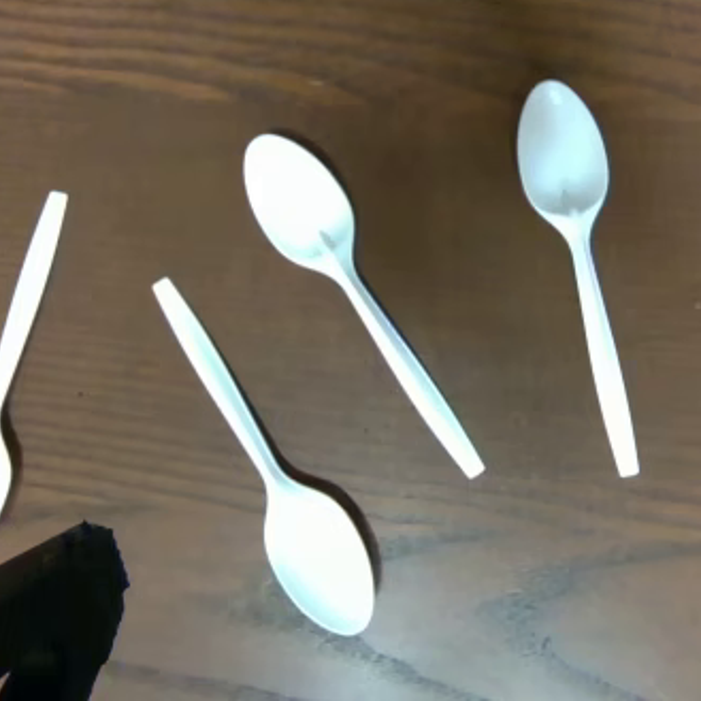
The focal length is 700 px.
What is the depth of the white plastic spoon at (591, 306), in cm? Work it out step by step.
Actual span ≈ 17.1 cm
Opposite edges: (546, 81), (625, 476)
Apparent span = sqrt((625 - 546)^2 + (476 - 81)^2) = 403 px
Distance = focal length * actual span / apparent span = 700 * 17.1 / 403 = 29.7 cm
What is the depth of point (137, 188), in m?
0.309
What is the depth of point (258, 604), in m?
0.290
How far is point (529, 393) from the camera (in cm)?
29.6
